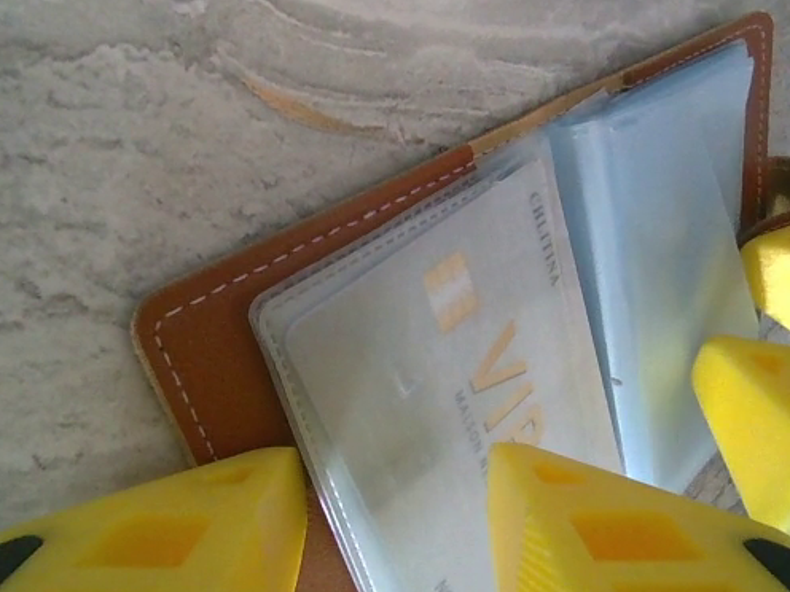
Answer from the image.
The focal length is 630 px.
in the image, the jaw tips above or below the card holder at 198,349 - below
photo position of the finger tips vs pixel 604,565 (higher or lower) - higher
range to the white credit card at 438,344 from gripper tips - 0.021 m
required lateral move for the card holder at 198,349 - left
